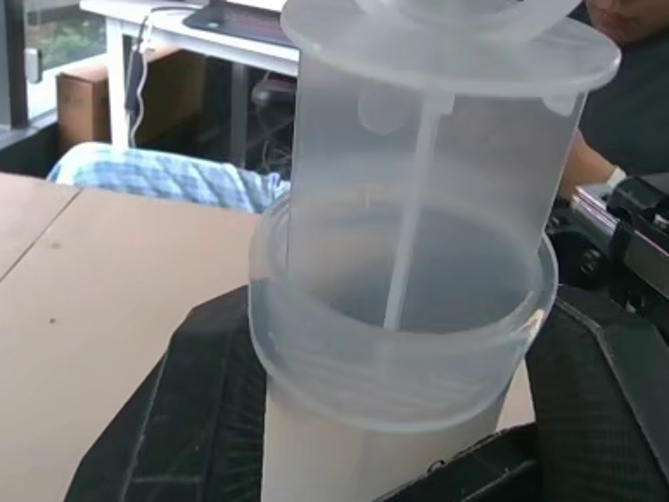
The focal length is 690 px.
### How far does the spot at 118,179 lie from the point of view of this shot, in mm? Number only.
1007

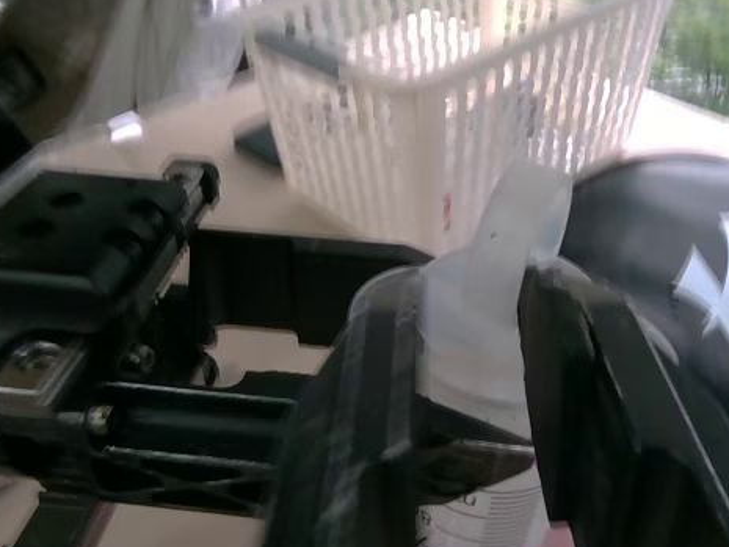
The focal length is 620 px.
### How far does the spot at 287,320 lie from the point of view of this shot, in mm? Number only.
158

